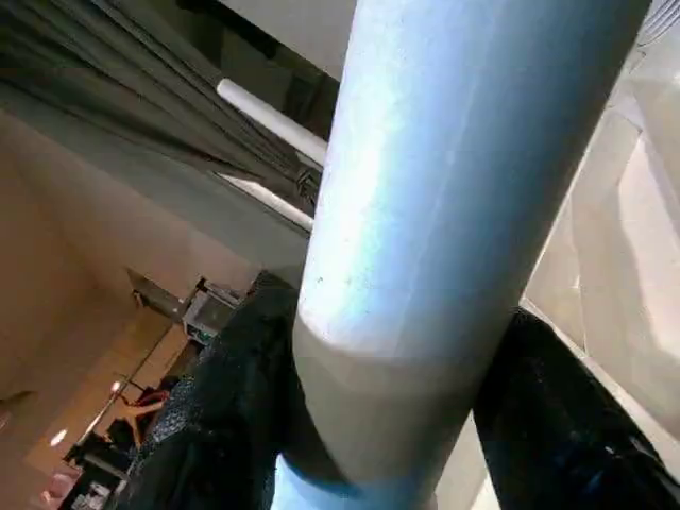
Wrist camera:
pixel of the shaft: (446, 214)
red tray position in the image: not in frame
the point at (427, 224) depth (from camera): 59 millimetres
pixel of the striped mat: no striped mat in view
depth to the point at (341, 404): 71 millimetres
